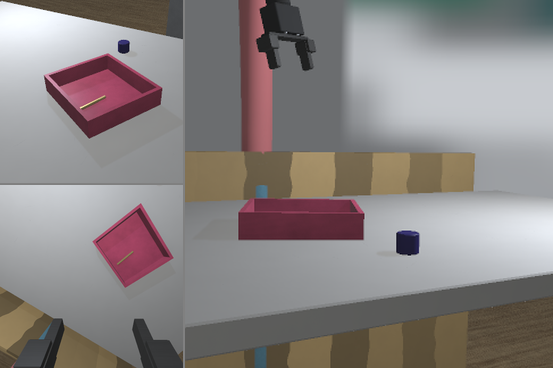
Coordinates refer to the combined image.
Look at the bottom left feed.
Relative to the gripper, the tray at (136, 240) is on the right.
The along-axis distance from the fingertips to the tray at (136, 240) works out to 26.8 cm.
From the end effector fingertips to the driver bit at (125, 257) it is 27.0 cm.
